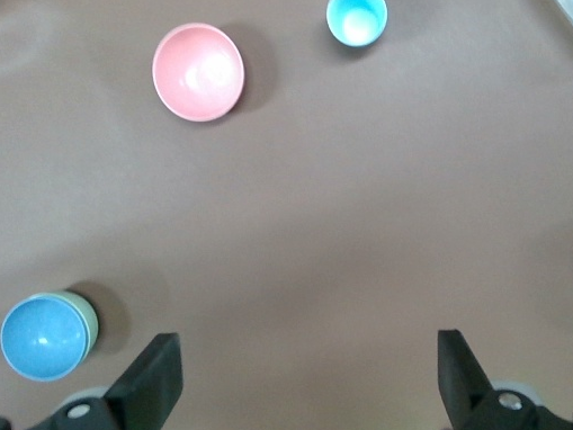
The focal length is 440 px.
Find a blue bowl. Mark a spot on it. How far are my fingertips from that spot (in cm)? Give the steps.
Where the fingertips would meet: at (311, 336), depth ~ 16.4 cm
Blue bowl: at (43, 333), depth ~ 71.0 cm
Ahead = object depth - fingertip depth = 71.0 - 16.4 = 54.6 cm
Right of the fingertips ~ -47.8 cm
Down from the fingertips ~ 19.8 cm
Total distance = sqrt(ahead**2 + right**2 + down**2) = sqrt(54.6**2 + (-47.8)**2 + 19.8**2) = 75.2 cm
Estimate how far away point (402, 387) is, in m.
0.701
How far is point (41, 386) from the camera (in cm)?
77.8
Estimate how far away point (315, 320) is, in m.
0.702
